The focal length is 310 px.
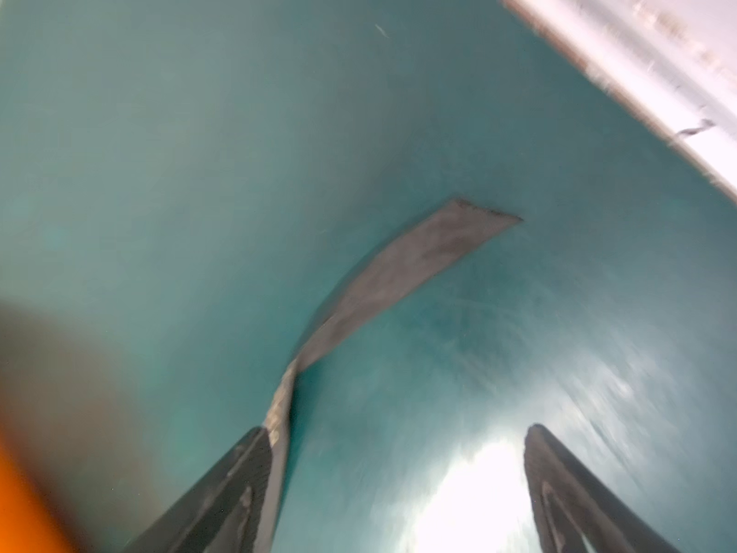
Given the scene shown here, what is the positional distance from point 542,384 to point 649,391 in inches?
1.71

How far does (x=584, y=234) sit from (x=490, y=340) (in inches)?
2.51

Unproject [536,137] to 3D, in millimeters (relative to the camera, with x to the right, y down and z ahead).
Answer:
(81, -62, 141)

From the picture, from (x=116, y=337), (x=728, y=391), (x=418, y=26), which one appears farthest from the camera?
(x=116, y=337)

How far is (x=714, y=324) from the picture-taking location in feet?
0.393

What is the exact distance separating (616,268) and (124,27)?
0.343 metres

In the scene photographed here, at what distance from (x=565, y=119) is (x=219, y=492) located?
0.180 m

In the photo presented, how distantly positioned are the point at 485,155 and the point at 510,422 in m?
0.125

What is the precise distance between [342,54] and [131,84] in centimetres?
16.4

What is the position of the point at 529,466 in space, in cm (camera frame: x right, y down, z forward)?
(4.7, 5.2, 8.8)

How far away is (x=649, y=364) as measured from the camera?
129 millimetres

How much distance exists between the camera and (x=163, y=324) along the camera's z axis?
23.0cm

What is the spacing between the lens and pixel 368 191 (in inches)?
6.77

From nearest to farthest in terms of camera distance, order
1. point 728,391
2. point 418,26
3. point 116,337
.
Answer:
point 728,391 → point 418,26 → point 116,337

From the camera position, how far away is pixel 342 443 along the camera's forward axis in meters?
0.185

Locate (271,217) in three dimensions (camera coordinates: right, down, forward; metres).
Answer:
(-0.059, -0.034, 0.195)

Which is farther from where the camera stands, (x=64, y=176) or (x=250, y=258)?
(x=64, y=176)

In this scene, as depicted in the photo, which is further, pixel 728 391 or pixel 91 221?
pixel 91 221

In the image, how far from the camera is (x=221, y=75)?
20.4 centimetres

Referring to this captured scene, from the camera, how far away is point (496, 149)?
0.484 feet

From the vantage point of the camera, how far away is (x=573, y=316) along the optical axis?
139 millimetres

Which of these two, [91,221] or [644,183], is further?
[91,221]

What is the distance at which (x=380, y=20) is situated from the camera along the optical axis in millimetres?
165
